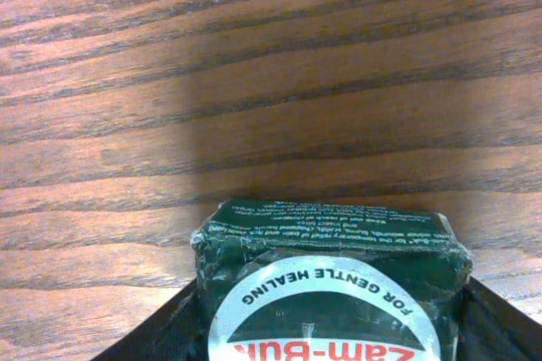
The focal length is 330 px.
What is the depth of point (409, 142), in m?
0.088
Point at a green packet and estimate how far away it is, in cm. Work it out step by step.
Position in the image: (331, 281)
Edges: (196, 279), (466, 281)
Size in the image = sqrt((466 - 196)^2 + (281 - 279)^2) = 270 px
Physical size ≈ 5.9 cm
Distance from the camera = focal length * physical size / size in the image = 330 * 5.9 / 270 = 7.2 cm
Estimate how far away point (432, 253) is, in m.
0.069
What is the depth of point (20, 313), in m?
0.111
